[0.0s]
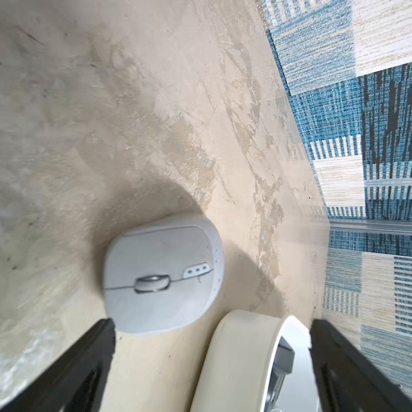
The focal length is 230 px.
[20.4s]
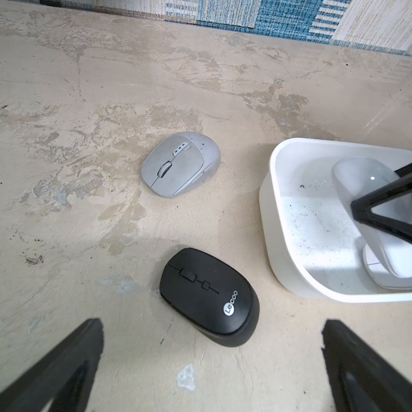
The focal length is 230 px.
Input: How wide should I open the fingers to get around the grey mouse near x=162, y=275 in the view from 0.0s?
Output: 7.3 centimetres.
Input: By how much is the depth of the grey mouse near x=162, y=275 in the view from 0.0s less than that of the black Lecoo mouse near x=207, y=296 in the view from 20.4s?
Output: 7.2 centimetres.
